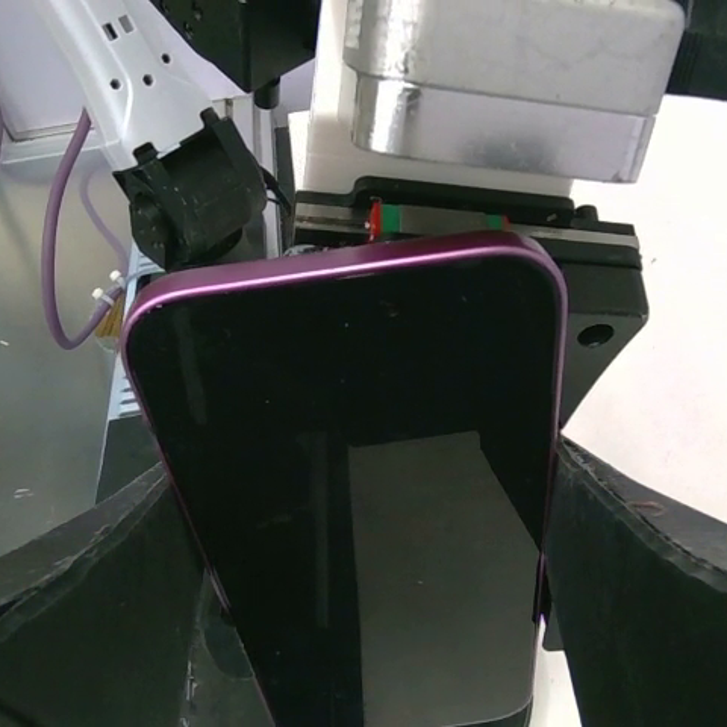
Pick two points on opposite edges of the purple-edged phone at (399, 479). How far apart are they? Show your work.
True size ≈ 6.8 cm
Edges: (173, 479), (549, 479)
Size in pixels = 549 - 173 = 376 px
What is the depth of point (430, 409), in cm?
11.1
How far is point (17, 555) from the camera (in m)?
0.082
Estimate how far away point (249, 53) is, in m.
0.213
